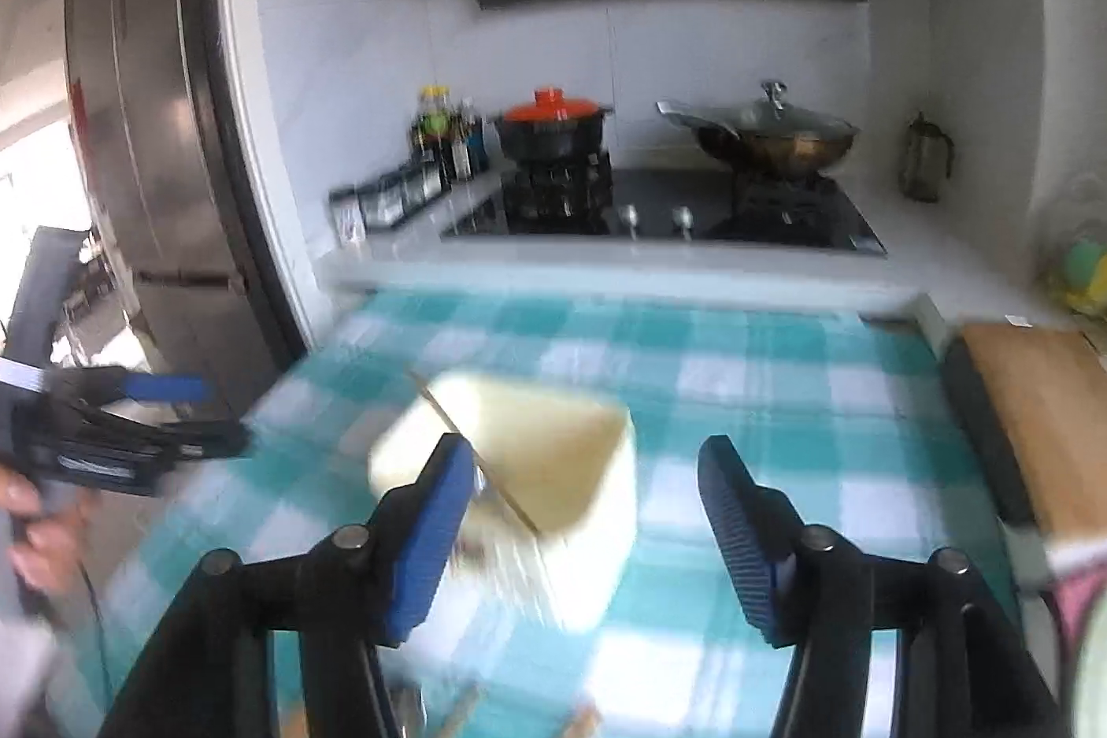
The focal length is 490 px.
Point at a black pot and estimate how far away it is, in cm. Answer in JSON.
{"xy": [576, 136], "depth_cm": 85.8}
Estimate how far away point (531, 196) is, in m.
0.91
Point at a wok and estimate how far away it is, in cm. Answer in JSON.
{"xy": [778, 139], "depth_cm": 68.0}
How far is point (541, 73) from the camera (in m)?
1.10
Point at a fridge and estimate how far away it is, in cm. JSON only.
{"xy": [187, 246], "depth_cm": 85.0}
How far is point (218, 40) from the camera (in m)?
0.54
